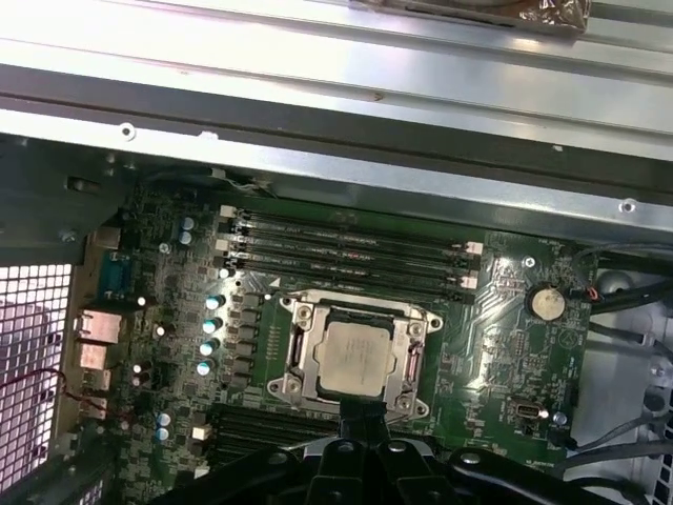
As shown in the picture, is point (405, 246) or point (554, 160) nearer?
point (554, 160)

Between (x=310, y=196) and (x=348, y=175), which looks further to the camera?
(x=310, y=196)

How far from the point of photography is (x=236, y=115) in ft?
0.37

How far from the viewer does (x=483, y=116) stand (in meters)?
0.28

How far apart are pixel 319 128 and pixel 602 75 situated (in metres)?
0.27

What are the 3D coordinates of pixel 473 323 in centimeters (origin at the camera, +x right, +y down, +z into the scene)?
(8.8, 4.2, 26.2)

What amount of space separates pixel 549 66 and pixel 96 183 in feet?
0.95

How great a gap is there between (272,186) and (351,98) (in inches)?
3.54

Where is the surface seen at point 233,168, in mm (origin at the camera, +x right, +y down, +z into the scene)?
(-29, -25, 120)

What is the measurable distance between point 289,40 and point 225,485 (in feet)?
0.91

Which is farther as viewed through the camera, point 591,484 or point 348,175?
point 591,484

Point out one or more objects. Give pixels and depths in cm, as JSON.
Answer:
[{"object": "silvery cpu cover", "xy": [303, 352], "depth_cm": 25.8}]

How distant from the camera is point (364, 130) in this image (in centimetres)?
11.2

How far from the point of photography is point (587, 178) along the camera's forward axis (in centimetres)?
11.1

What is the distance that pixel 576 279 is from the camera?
26.0 cm

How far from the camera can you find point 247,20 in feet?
0.93

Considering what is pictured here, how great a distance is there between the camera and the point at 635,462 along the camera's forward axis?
0.28 metres

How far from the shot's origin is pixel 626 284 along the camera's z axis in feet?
0.89
